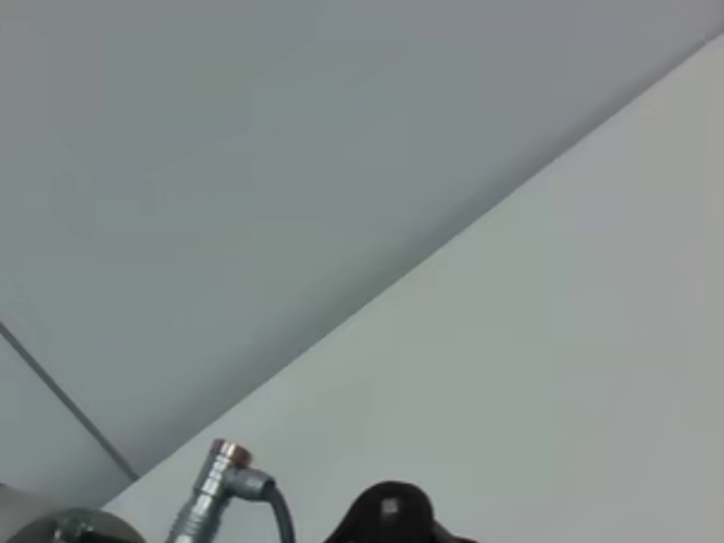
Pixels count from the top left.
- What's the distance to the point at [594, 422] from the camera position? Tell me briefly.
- It's 590 mm away.
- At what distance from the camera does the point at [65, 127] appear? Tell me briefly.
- It's about 688 mm away.
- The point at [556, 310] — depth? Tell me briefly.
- About 662 mm from the camera.
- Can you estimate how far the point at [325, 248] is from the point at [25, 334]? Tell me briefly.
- Approximately 163 mm.
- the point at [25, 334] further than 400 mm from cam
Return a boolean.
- True
